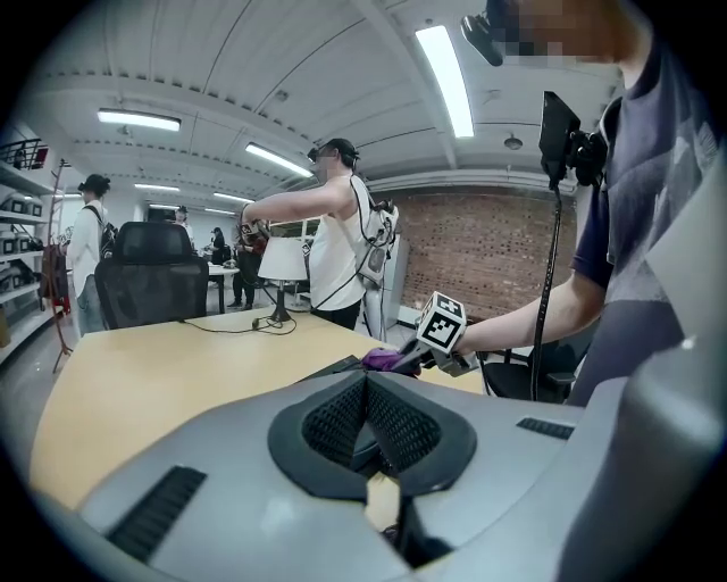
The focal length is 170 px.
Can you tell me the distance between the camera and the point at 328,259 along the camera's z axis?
0.81 m

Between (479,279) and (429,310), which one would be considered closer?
(429,310)

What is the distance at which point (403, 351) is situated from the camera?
0.38 m

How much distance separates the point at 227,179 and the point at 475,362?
17.795 feet

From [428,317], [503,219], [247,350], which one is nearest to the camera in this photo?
[428,317]

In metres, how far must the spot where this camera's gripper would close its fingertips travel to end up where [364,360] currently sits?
0.34

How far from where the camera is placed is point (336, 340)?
637 mm

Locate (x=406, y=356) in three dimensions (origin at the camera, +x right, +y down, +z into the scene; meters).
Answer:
(0.089, 0.141, 0.344)

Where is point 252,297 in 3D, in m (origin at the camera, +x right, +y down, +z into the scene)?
(-1.831, 0.123, 2.541)

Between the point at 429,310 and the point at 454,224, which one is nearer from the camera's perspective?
the point at 429,310

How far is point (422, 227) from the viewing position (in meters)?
2.79

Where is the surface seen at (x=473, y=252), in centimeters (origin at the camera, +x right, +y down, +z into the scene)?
(167.7, -56.8, 235.5)

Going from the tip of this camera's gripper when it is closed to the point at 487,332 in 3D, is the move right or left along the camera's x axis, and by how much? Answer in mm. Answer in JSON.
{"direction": "right", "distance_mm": 216}

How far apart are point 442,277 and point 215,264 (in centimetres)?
376.9

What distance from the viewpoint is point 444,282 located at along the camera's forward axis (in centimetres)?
264.9

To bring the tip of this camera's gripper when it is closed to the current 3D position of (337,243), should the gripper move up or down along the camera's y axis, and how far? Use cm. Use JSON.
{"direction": "up", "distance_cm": 27.3}

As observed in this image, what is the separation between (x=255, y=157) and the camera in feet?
8.22

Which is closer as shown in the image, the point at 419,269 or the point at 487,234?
the point at 487,234

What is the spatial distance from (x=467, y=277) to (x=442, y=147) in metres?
2.02

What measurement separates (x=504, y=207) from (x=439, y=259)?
4.367 feet

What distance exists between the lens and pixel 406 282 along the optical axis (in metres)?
3.04

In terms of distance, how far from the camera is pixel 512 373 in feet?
3.15

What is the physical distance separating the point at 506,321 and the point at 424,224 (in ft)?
9.42

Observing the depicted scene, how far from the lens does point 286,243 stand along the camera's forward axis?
2.180 ft

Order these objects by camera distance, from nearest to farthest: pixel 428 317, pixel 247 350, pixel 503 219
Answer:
1. pixel 428 317
2. pixel 247 350
3. pixel 503 219

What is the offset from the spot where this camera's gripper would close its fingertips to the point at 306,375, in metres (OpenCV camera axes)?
(-0.158, 0.170, 0.296)

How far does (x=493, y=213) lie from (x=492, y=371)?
91.05 inches
